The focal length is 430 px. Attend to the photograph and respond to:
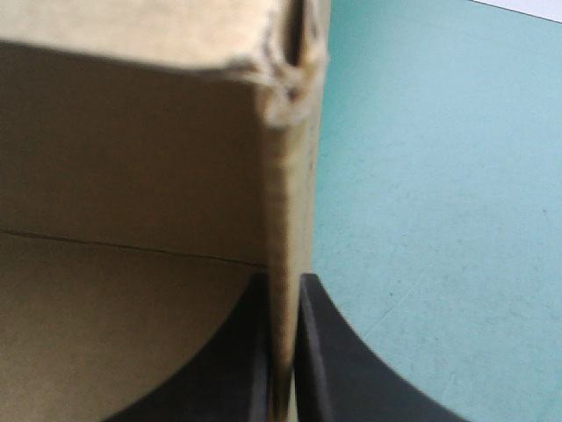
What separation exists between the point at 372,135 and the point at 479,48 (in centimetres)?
14.1

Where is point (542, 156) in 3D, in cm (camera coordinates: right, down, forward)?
(18.2, -2.3, 30.4)

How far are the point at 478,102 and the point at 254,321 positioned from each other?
303 mm

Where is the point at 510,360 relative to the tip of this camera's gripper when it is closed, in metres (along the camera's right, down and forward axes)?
(0.118, 0.056, 0.104)

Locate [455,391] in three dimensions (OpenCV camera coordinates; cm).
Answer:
(8.7, 10.0, 21.8)

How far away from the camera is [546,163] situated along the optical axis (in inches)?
11.83

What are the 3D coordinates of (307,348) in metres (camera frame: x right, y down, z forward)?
(0.005, 0.030, 0.082)

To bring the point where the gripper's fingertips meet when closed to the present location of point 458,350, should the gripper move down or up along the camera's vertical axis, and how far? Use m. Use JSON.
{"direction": "down", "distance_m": 0.052}

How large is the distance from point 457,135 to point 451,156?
2.1 cm

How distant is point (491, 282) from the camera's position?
0.251 metres

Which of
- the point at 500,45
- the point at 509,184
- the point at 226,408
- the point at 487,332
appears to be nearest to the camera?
the point at 226,408

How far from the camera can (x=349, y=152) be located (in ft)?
0.998

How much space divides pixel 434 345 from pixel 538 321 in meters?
0.061

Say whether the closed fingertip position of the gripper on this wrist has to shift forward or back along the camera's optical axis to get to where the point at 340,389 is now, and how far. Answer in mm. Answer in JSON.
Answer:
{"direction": "back", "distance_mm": 55}

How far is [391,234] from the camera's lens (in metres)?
0.268

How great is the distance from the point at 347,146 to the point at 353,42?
11.5 centimetres

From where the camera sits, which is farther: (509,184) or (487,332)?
(509,184)

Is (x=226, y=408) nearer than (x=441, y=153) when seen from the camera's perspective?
Yes

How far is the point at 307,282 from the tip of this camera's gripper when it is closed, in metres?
0.015

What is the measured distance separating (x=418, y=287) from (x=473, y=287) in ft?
0.103

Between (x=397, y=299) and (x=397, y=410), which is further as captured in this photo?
(x=397, y=299)

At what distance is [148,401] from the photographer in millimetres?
64

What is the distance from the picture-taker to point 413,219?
27.4 centimetres

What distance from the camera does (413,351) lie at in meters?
0.229

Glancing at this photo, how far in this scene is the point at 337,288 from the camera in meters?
0.248

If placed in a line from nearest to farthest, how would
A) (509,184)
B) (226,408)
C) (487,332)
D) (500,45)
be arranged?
(226,408), (487,332), (509,184), (500,45)

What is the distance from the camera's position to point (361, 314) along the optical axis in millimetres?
240
